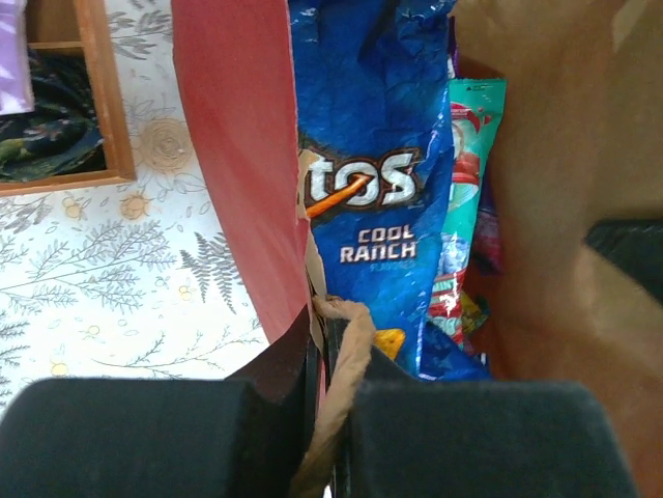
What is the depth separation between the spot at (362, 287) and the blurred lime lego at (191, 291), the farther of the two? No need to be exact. The camera can't see the blurred lime lego from here.
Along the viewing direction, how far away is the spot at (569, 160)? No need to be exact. That's 0.21 m.
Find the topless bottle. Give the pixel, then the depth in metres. I don't see any topless bottle in this image.
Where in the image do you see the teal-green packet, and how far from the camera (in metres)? (471, 156), 0.25 m
